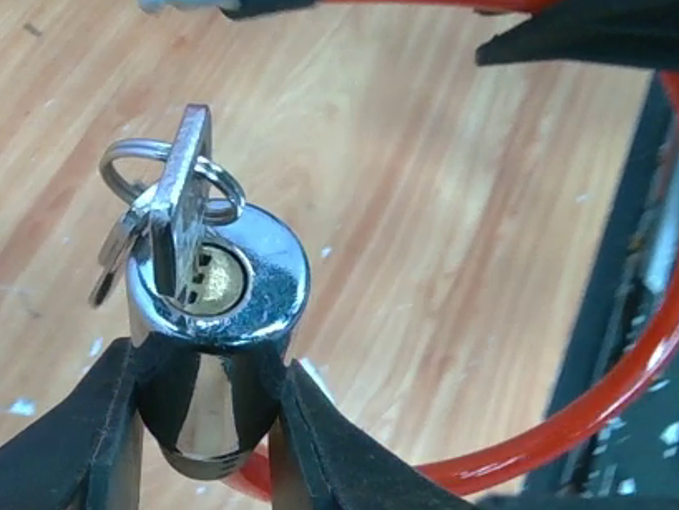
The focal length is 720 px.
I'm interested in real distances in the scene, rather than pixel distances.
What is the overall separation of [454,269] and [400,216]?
40mm

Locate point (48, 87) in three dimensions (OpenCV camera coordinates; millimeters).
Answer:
(-148, -86, 349)

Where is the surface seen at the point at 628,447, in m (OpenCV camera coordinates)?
(0.147, 0.100, 0.394)

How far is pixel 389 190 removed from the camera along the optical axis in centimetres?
39.9

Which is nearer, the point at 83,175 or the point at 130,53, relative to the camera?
the point at 83,175

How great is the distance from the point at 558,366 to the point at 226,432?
1.041 feet

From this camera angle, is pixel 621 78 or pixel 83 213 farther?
pixel 621 78

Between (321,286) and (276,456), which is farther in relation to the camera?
(321,286)

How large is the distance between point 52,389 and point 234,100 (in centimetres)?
18.0

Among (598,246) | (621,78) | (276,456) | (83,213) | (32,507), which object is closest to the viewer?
(32,507)

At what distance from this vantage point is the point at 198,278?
0.294 feet

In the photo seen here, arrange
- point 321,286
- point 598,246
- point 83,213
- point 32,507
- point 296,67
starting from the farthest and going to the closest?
point 598,246 > point 296,67 > point 321,286 > point 83,213 > point 32,507

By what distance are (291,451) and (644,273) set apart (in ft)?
1.286

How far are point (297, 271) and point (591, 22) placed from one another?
0.583 feet

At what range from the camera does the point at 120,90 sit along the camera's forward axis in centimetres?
36.2

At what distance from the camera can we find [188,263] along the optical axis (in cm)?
8.8

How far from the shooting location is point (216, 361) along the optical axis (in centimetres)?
9.1

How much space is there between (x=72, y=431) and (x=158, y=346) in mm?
18

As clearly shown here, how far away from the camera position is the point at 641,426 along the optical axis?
0.402 meters

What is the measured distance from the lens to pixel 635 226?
0.455 meters

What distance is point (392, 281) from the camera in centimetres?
37.9

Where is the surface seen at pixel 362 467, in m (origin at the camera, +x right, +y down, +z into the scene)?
(0.003, 0.026, 0.088)

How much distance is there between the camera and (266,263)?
94 mm
